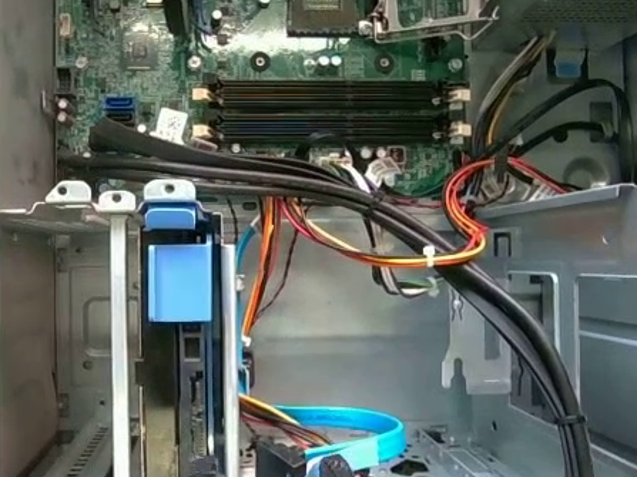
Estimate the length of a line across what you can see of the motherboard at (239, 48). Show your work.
True size ≈ 24.5 cm
Endpoints: (58, 47), (465, 50)
Size in pixels = √((465 − 58)² + (50 − 47)²) = 407 px
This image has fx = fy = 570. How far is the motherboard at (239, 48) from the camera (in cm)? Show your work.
Depth = focal length × true size ÷ size in pixels = 570 × 24.5 ÷ 407 = 34.3 cm
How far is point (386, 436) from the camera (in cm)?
18.3
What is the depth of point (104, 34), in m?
0.332
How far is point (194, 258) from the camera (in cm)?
19.3
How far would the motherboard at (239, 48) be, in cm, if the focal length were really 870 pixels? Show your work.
Depth = focal length × true size ÷ size in pixels = 870 × 24.5 ÷ 407 = 52.4 cm
